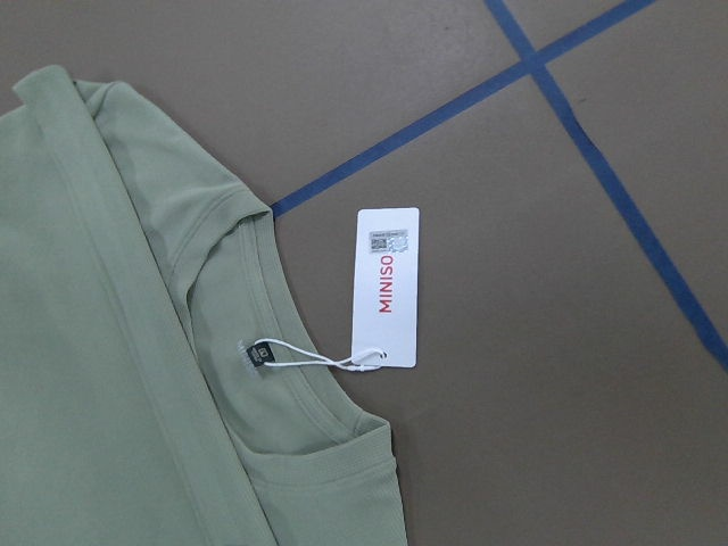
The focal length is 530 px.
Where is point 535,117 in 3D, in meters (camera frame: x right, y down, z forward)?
(0.104, -0.094, 0.321)

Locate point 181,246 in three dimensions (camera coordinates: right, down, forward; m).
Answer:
(-0.130, -0.018, 0.371)

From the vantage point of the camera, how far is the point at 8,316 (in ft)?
1.32

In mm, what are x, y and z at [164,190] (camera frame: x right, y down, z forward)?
(-146, -59, 382)

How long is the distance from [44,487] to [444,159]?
35.8cm

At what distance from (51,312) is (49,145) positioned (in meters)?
0.14

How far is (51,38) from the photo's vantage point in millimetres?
439

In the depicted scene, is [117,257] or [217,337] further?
[117,257]

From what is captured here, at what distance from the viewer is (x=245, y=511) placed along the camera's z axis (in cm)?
32.9

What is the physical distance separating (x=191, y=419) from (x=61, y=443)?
10.7cm

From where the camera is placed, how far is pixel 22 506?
374mm

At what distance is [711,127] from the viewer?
0.29 meters

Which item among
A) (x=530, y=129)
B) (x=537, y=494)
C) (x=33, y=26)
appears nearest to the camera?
(x=537, y=494)

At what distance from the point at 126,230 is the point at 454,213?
0.780 feet

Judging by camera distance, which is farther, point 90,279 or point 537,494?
point 90,279

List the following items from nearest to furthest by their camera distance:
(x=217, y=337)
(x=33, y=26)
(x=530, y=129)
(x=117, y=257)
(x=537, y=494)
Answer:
1. (x=537, y=494)
2. (x=530, y=129)
3. (x=217, y=337)
4. (x=117, y=257)
5. (x=33, y=26)

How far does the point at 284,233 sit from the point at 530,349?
172 mm

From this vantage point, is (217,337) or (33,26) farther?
(33,26)

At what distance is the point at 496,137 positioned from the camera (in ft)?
1.07

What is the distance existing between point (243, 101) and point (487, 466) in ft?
0.95

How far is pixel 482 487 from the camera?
11.61 inches

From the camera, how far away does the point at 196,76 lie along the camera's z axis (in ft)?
1.29

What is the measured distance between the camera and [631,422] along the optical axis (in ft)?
0.92
